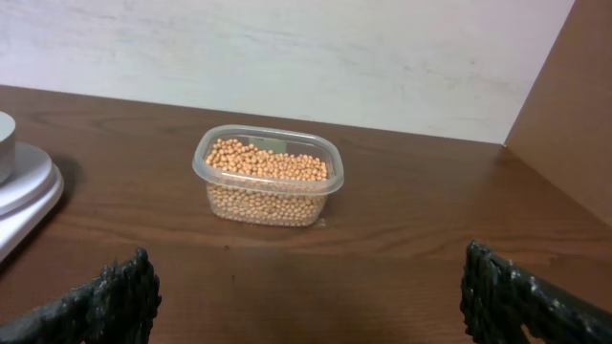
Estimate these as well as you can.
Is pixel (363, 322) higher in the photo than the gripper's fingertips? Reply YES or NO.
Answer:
NO
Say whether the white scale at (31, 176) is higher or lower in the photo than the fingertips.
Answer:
higher
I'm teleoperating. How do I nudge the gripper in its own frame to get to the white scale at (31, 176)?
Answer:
left: 10.5 in, down: 2.3 in, forward: 7.8 in
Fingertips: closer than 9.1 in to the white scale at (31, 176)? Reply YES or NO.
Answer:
NO
